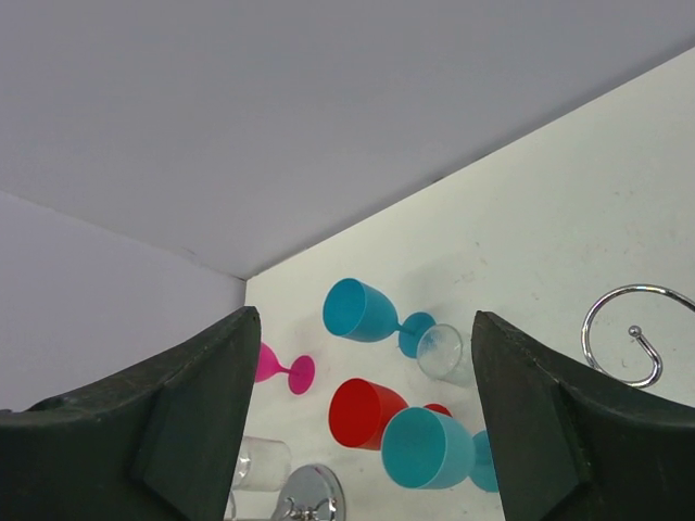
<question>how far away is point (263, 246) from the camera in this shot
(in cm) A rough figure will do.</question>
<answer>~105 centimeters</answer>
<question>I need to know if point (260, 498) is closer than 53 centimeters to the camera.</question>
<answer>no</answer>
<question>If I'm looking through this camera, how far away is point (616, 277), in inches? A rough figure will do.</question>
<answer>~22 inches</answer>
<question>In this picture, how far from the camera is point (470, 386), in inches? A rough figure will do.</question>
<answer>~25 inches</answer>
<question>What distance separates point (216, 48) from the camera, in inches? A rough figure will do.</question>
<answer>~24 inches</answer>
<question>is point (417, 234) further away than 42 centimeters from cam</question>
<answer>yes</answer>
